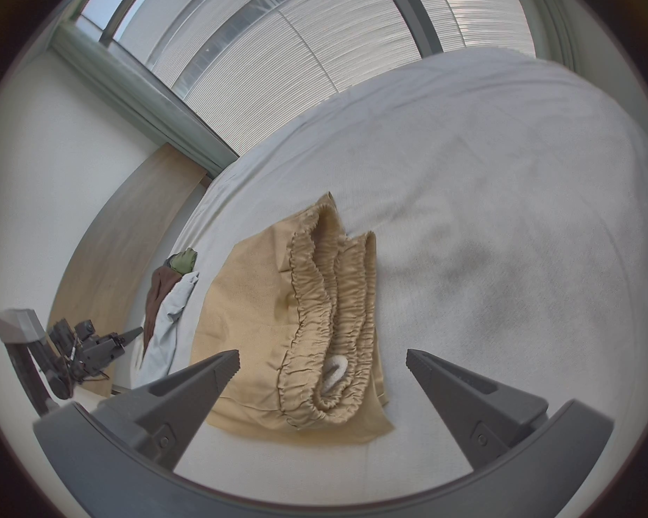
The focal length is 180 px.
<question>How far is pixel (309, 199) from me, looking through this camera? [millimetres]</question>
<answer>271 mm, roughly.</answer>
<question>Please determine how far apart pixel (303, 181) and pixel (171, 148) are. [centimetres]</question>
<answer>That's roughly 132.9 cm.</answer>
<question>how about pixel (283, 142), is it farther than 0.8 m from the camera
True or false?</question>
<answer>False.</answer>
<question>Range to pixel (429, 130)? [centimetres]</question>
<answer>Estimated at 20.8 cm.</answer>
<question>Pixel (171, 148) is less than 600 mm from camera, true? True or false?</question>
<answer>False.</answer>
